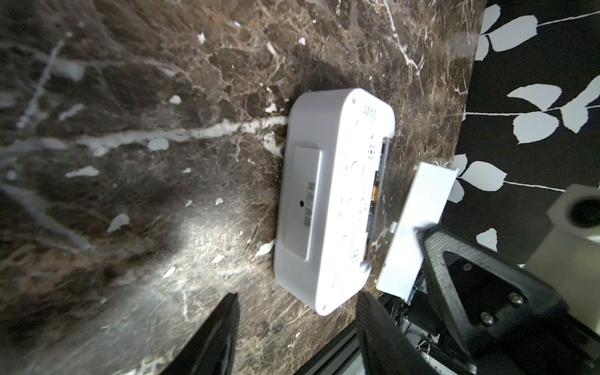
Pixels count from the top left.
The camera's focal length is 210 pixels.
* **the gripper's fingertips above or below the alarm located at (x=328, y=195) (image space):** Below.
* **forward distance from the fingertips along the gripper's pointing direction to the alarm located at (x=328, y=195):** 4 centimeters.
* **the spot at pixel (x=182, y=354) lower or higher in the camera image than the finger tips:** Lower.
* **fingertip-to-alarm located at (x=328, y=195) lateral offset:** 2 centimeters to the right.
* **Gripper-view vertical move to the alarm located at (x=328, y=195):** Up.
